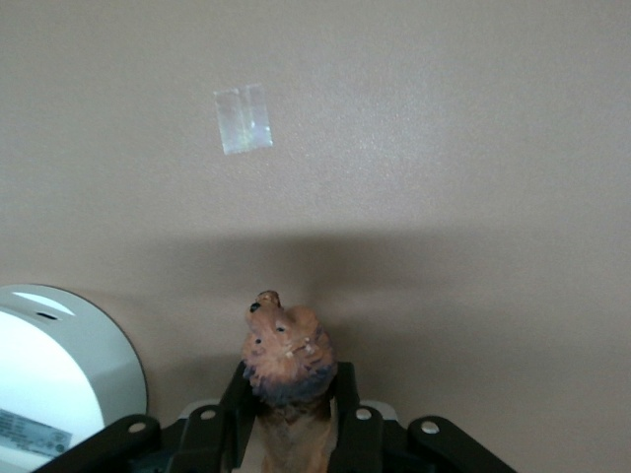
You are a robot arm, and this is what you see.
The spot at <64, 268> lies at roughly 188 mm from the camera.
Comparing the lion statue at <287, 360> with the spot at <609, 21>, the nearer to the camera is the lion statue at <287, 360>.
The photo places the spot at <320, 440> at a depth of 144 mm.
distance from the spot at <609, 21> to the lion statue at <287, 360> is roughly 200 mm
